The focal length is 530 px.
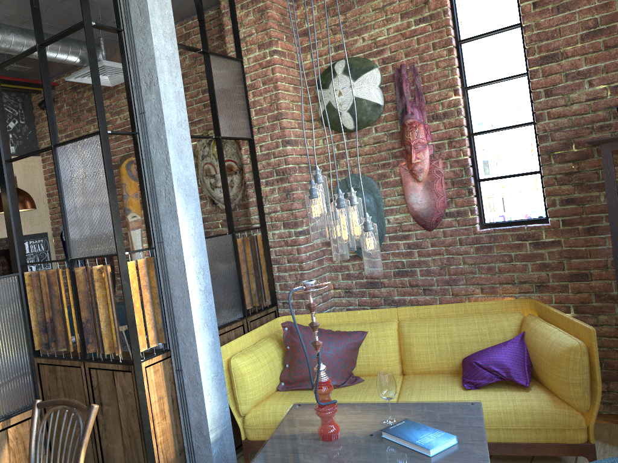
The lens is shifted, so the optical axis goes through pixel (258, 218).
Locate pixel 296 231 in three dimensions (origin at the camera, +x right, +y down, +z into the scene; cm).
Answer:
(27, 10, 384)

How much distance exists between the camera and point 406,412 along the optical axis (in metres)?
2.51

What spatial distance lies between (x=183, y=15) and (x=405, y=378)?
3437 mm

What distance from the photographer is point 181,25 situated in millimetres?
4757

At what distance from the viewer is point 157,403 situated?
9.70 ft

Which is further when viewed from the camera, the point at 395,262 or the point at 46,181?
the point at 46,181

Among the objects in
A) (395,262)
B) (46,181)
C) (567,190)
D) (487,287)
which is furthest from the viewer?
(46,181)

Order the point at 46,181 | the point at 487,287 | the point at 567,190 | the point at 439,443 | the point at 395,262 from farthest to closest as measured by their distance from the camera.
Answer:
the point at 46,181, the point at 395,262, the point at 487,287, the point at 567,190, the point at 439,443

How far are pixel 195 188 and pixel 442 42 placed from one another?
1904 millimetres

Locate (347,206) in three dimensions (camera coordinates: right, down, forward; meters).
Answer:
(0.37, -0.05, 2.23)

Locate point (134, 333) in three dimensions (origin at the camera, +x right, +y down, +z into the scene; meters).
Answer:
(-0.67, 0.62, 2.86)

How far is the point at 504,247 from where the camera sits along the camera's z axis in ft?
11.1

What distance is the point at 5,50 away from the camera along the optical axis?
12.4 feet

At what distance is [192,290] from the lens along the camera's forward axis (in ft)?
9.67

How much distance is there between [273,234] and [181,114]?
1.30 meters

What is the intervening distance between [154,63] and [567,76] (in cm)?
238

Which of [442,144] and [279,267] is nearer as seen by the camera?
[442,144]

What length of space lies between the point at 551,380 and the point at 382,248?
143cm

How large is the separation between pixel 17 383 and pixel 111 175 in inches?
44.0

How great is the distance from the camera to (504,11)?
3.38 meters

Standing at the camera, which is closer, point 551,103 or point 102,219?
point 102,219

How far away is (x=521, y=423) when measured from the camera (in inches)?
105

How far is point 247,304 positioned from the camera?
3.74m
